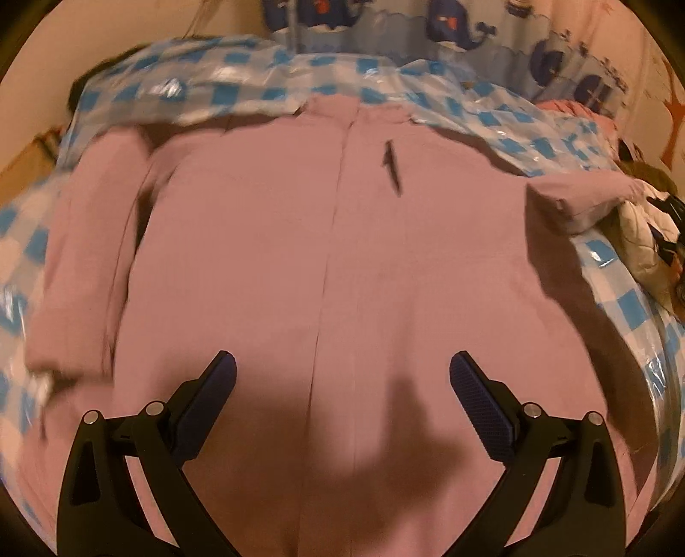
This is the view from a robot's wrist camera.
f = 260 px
The range from the camera to the blue-and-white checked plastic cover near (240, 92) is 41.0 cm.
The range from the camera to point (376, 144) is 34.7 cm.
The range from the camera to the large pink garment near (266, 239) is 19.3 cm.
The range from the camera to point (378, 235) is 22.9 cm.
The range from the camera to point (430, 351) is 16.4 cm.
The range from the camera to point (226, 456) is 11.0 cm.
